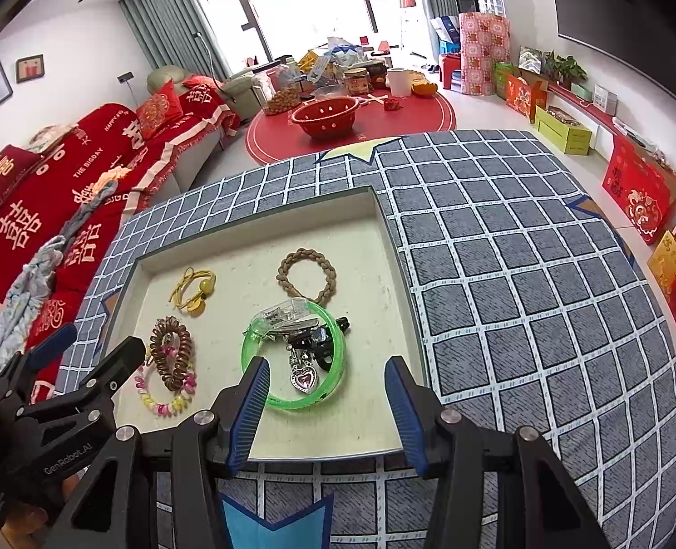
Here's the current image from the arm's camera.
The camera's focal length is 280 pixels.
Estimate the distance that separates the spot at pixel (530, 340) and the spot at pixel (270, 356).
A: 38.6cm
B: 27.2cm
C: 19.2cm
C
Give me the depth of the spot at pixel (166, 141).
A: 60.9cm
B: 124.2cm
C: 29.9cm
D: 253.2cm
B
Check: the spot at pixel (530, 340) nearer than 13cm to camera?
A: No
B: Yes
A
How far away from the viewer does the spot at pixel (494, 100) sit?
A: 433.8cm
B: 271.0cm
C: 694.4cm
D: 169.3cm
D
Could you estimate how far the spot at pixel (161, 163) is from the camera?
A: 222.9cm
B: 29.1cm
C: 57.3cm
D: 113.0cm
D
